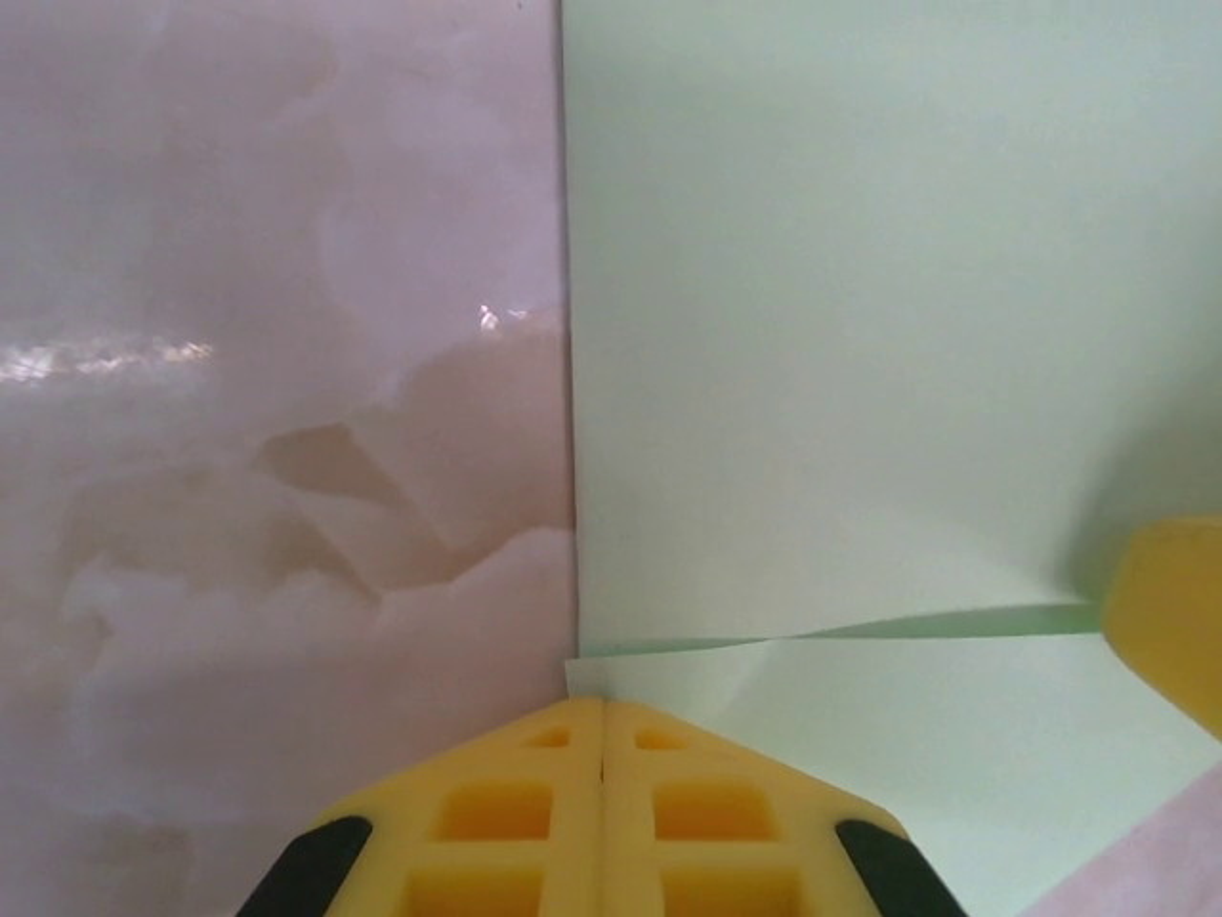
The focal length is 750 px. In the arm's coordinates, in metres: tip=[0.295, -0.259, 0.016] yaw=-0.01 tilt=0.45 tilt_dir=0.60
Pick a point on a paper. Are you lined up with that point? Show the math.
Paper: at (860, 325)
Where the gripper would land: (595, 725)
Offset right in the image ~ 0.035 m
Offset up in the image ~ 0.050 m
Image right, in the arm's axes = (cos(yaw), sin(yaw)) = (cos(-0.01), sin(-0.01)) = (1.000, -0.010)
Image up, in the arm's axes = (-sin(yaw), cos(yaw)) = (0.010, 1.000)
Move = offset right * image right + offset up * image up = 0.035 * (1.000, -0.010) + 0.050 * (0.010, 1.000) = (0.036, 0.050) m
New position = tip + move = (0.295, -0.259) + (0.036, 0.050) = (0.331, -0.209) m
Length of the move = sqrt(0.036**2 + 0.050**2) = 0.062 m
Lined up (within 0.02 m)? 0.062 >= 0.02, so no
